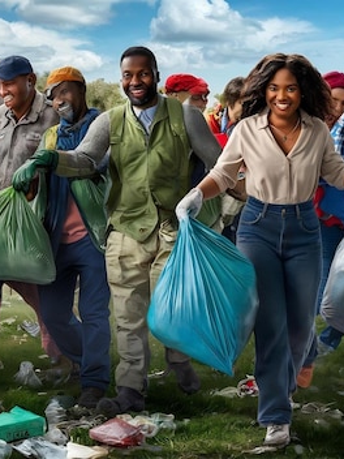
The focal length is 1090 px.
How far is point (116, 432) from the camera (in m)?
4.66
